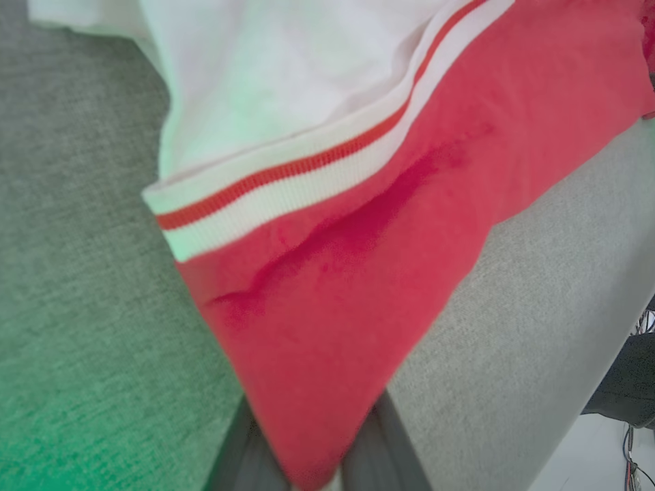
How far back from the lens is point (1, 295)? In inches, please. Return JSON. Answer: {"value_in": 3.1}
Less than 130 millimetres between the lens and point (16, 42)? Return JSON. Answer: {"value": true}
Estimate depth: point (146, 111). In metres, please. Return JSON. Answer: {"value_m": 0.095}
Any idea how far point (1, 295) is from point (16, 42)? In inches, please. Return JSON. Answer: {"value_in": 2.6}
